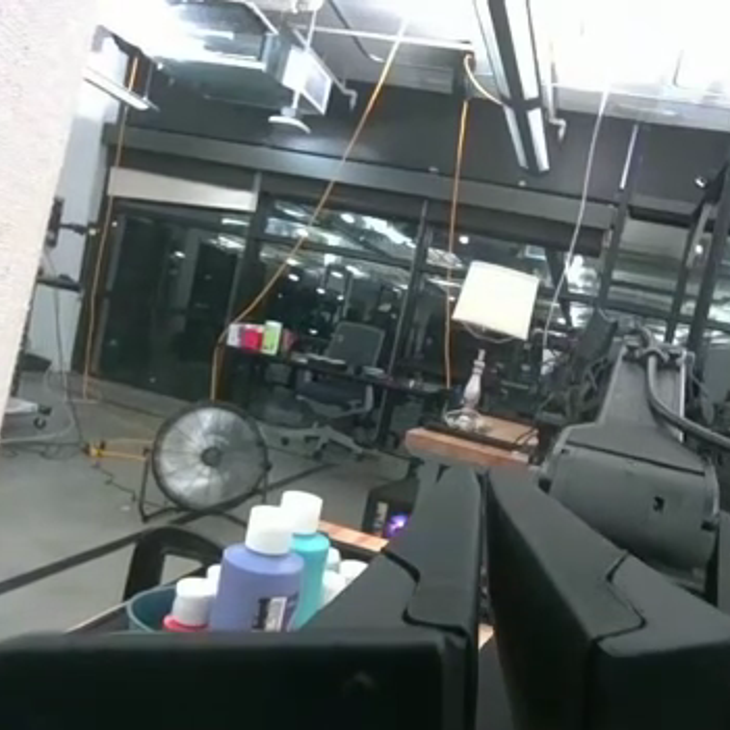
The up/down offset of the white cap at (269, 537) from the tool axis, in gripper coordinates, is 17.4 cm down.
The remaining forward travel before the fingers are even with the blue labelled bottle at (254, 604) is 23.0 cm.
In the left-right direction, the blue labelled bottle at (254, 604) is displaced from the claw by 11.6 cm to the left.
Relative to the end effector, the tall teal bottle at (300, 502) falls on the left.
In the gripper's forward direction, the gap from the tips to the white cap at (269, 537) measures 25.7 cm.
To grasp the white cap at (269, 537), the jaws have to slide left.
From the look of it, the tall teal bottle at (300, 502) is 46.0 cm from the camera.
